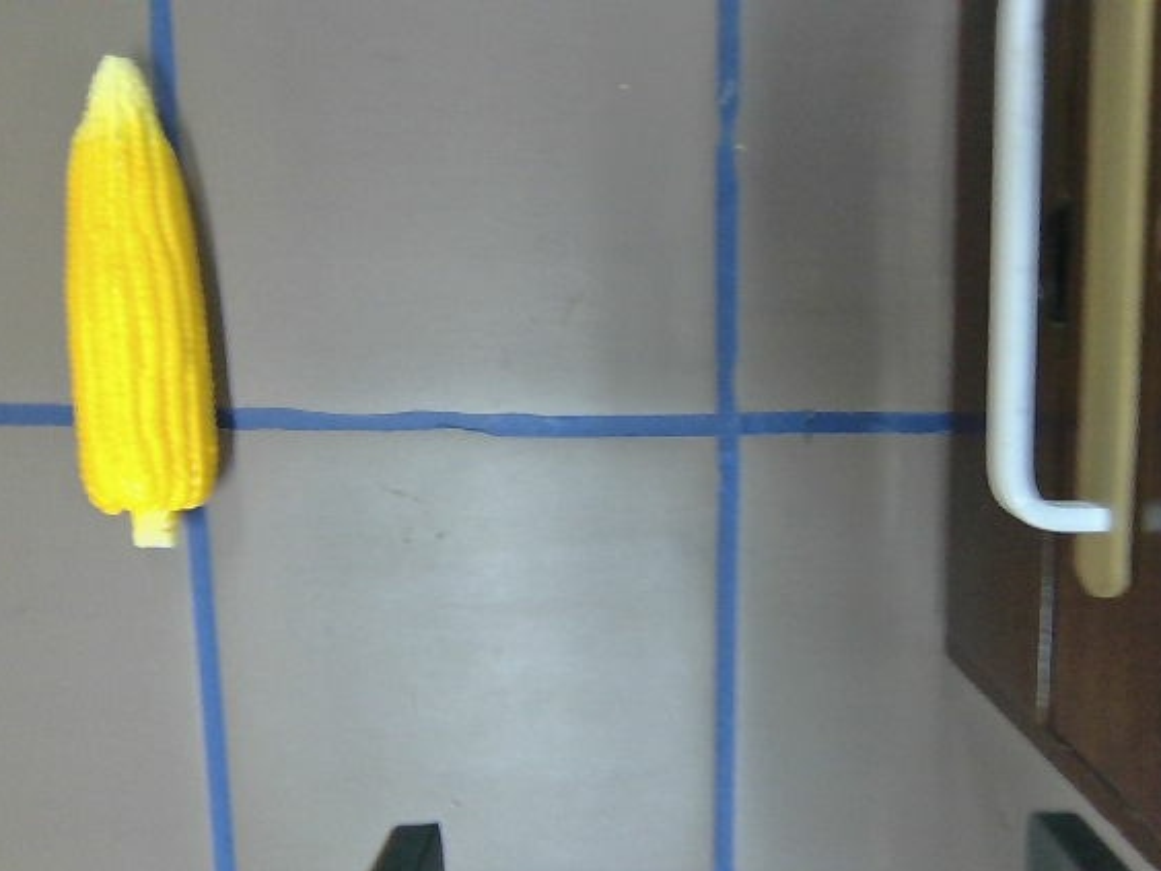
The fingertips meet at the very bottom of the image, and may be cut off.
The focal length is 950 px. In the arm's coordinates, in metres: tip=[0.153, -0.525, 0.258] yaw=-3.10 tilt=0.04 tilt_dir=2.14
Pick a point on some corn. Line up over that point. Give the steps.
Corn: at (138, 334)
Where the gripper would land: (674, 542)
Gap right in the picture ≈ -0.200 m
Gap up in the picture ≈ 0.092 m
Picture right, in the arm's axes = (cos(yaw), sin(yaw)) = (cos(-3.10), sin(-3.10)) = (-0.999, -0.042)
Picture up, in the arm's axes = (-sin(yaw), cos(yaw)) = (0.042, -0.999)
Move = gap right × picture right + gap up × picture up = -0.200 × (-0.999, -0.042) + 0.092 × (0.042, -0.999) = (0.204, -0.084) m
Goal = tip + move = (0.153, -0.525) + (0.204, -0.084) = (0.357, -0.609) m
Length of the move = √(0.204² + (-0.084)²) = 0.221 m
Lined up before moving (within 0.02 m)? 0.221 ≥ 0.02, so no
